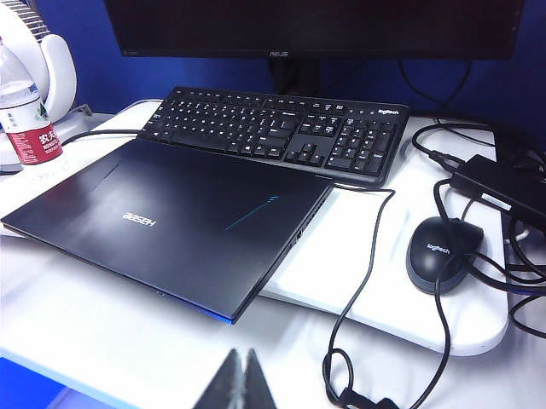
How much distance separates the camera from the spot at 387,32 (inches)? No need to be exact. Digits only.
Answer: 20
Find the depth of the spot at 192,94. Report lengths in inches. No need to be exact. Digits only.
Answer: 28
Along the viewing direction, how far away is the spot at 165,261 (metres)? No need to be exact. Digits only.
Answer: 0.40
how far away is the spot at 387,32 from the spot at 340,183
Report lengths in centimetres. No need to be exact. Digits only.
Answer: 21
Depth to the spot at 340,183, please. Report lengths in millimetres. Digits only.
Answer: 528
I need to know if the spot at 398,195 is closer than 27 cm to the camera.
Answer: No.
